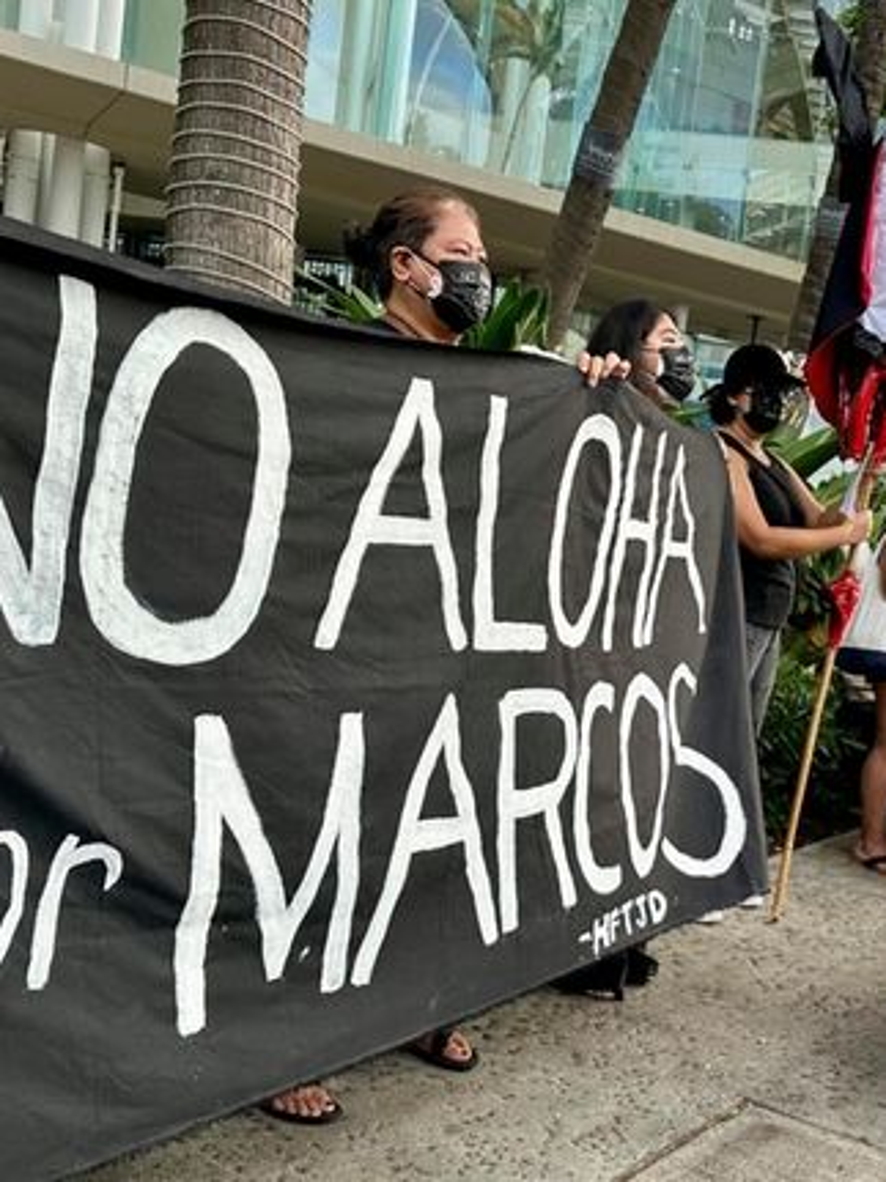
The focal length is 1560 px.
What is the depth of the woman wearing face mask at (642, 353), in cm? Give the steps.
Edge pixels: (602, 316), (694, 384)
Real size ≈ 30.4 cm
Apparent size = √((694 − 602)² + (384 − 316)²) = 114 px
Depth = focal length × real size ÷ apparent size = 1560 × 30.4 ÷ 114 = 416.0 cm
